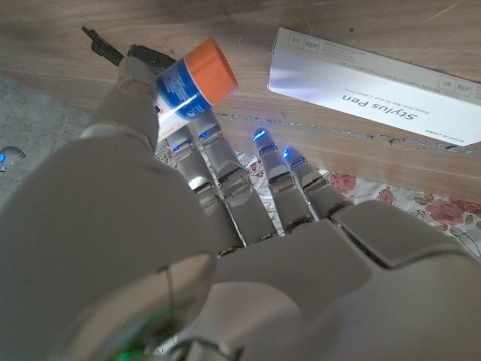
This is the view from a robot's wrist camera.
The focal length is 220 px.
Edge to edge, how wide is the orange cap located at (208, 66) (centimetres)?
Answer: About 1.9 centimeters
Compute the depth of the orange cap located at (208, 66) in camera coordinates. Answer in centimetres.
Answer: About 11.3 centimeters
